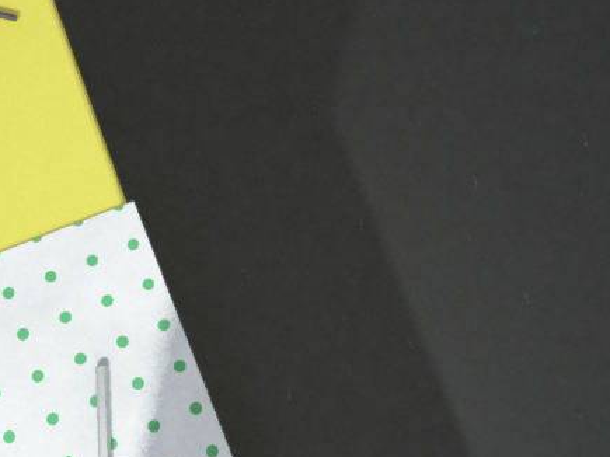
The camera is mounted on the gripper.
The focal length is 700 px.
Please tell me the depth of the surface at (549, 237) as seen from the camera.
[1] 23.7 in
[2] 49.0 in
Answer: 2
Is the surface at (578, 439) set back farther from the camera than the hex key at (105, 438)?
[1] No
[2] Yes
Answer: 2
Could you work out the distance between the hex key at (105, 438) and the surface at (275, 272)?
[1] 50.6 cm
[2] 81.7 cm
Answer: 2
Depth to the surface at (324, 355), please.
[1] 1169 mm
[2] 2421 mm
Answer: 1
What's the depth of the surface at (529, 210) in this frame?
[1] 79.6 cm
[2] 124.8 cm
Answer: 2
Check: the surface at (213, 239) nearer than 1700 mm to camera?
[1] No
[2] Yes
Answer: 2
